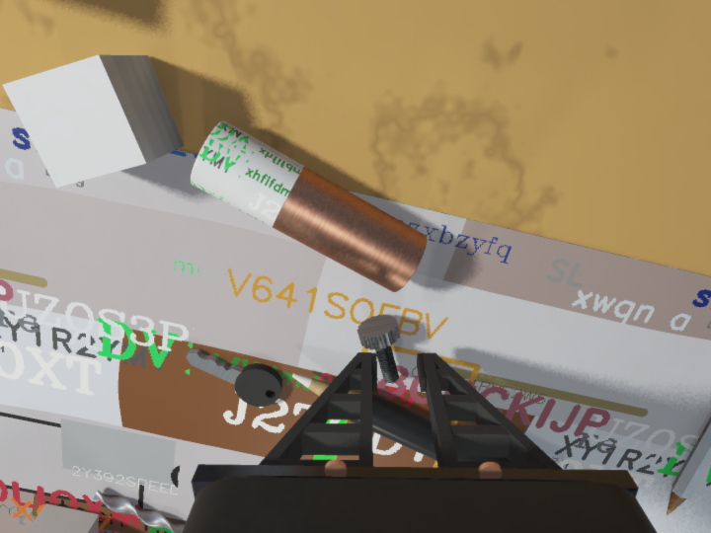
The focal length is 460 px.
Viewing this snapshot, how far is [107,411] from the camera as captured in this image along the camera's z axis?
192 mm

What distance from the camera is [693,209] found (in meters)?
0.149

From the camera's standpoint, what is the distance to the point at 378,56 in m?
0.134

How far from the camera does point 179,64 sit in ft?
0.450

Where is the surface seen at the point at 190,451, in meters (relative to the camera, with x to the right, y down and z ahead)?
(-0.071, 0.080, 0.200)

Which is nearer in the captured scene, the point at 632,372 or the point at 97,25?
the point at 97,25

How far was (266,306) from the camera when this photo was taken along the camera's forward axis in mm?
169

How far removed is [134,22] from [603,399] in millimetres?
207

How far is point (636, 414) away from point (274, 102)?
0.178 m

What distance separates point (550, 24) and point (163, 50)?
111mm

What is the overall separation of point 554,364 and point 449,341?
0.041 meters

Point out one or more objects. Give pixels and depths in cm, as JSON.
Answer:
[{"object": "cube", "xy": [96, 116], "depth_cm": 11.7}, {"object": "key", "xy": [244, 378], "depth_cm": 17.8}, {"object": "bolt", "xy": [381, 341], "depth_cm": 15.6}, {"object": "battery", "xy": [307, 207], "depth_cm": 13.2}]

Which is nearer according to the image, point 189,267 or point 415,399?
point 189,267

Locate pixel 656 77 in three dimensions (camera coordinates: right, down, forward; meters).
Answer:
(0.087, -0.055, 0.134)

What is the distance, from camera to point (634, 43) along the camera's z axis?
0.428ft

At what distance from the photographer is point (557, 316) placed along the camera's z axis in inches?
6.54

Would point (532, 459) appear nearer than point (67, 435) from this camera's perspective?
Yes

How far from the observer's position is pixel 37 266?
0.544 ft
